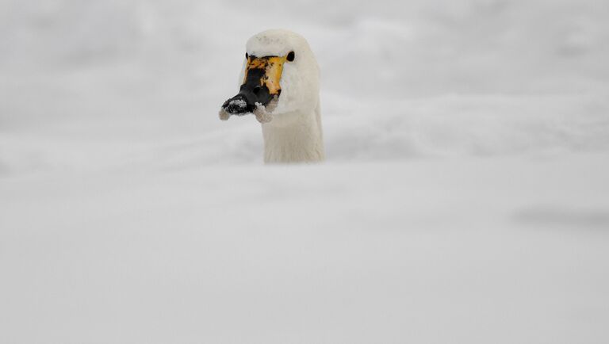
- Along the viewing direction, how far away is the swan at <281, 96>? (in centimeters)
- 108.5 cm
